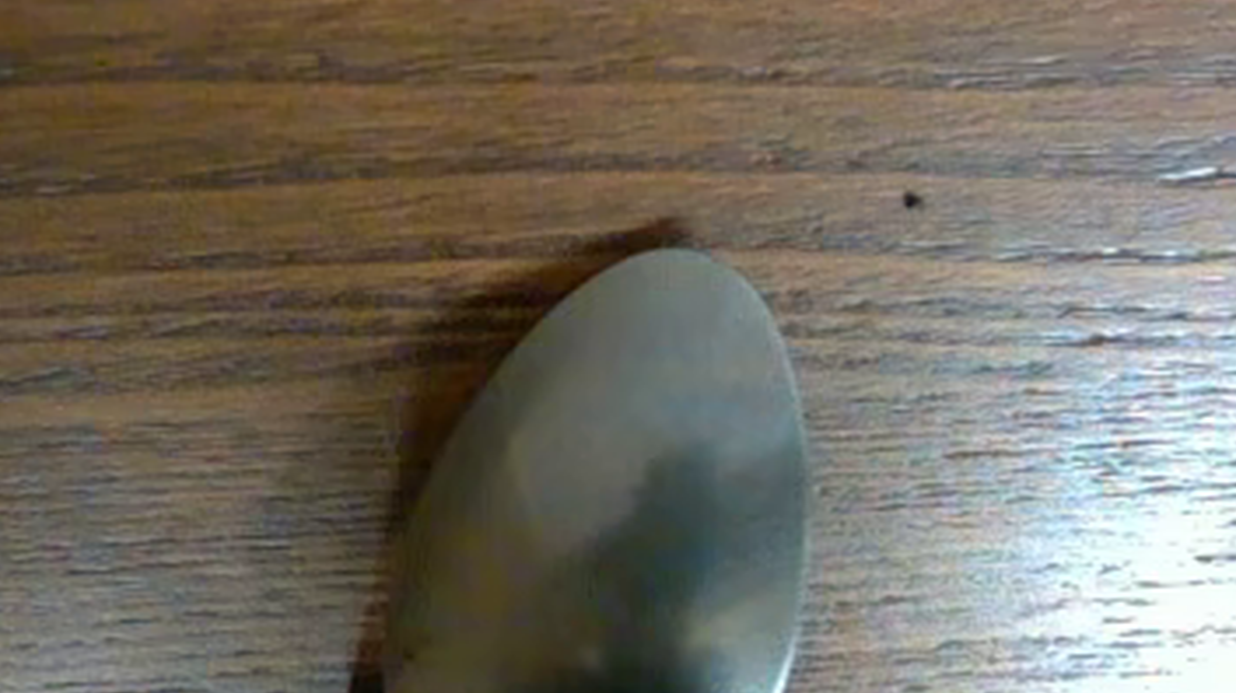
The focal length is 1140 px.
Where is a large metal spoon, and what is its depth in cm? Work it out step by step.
Location: (593, 610)
Edges: (391, 613), (794, 630)
Span in pixels = √((794 - 391)² + (630 - 613)²) = 403 px
Actual span ≈ 3.0 cm
Distance = focal length × actual span / span in pixels = 1140 × 3.0 / 403 = 8.5 cm
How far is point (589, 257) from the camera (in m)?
0.080
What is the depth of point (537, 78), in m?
0.075
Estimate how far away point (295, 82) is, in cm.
7.5
